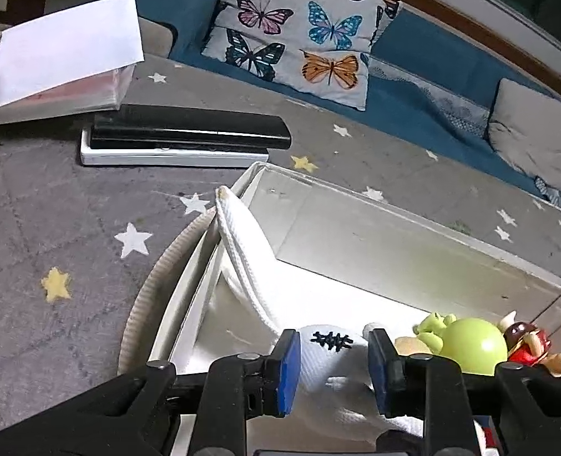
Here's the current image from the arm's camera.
Which one is deeper in the image, the spot at pixel (338,304) or the spot at pixel (130,383)?
It's the spot at pixel (338,304).
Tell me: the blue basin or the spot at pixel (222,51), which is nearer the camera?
The camera can't see the blue basin from here.
Measure the straight-line distance from the grey star-patterned cloth at (27,211) to the spot at pixel (135,90). In centimeters, please. Round it.
Roughly 20 cm.
Say whether the spot at pixel (233,40) is located less than 300 cm from the camera that shot this.
yep
Are the camera and the open white box at (386,211) less than 30 cm apart?
yep
